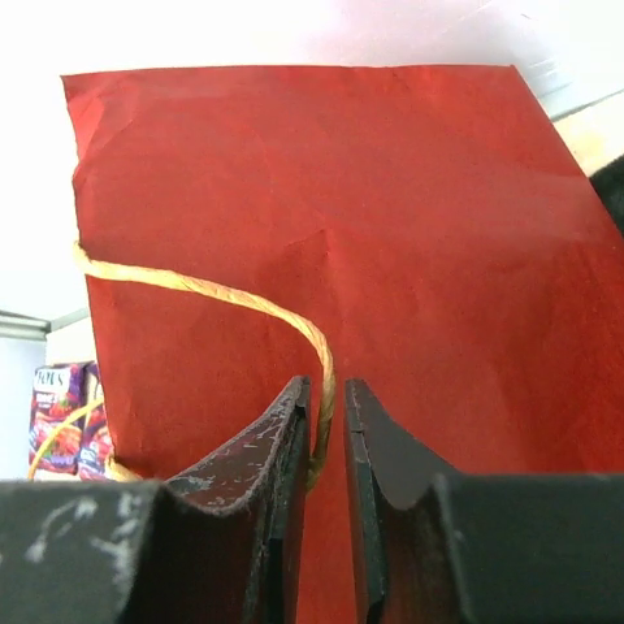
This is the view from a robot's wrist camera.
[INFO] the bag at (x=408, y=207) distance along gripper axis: 112mm
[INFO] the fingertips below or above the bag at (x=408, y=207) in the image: below
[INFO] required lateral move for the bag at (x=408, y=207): right
